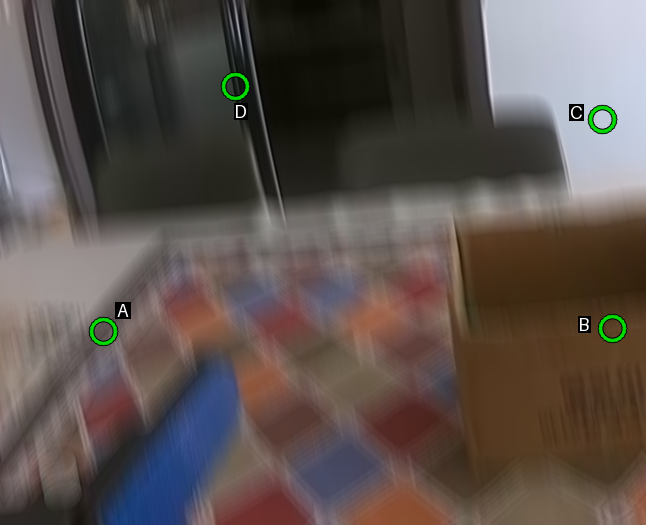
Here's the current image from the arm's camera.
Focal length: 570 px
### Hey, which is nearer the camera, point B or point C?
Should be point B.

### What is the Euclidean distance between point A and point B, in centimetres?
Best guess: 63.1 centimetres.

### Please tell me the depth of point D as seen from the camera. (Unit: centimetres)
Point D sits about 178.0 centimetres away.

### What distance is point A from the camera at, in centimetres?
The camera is 73.0 centimetres from point A.

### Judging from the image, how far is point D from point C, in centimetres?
Best guess: 114.4 centimetres.

